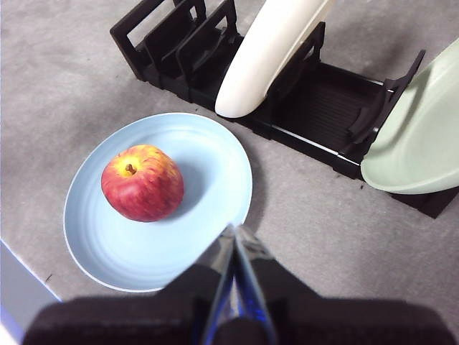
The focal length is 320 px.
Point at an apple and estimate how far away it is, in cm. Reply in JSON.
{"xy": [140, 181], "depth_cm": 28.5}
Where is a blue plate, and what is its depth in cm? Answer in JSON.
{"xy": [128, 255], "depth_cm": 32.4}
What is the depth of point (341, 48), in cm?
41.5
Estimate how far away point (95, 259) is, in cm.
31.7
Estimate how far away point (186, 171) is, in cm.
36.3
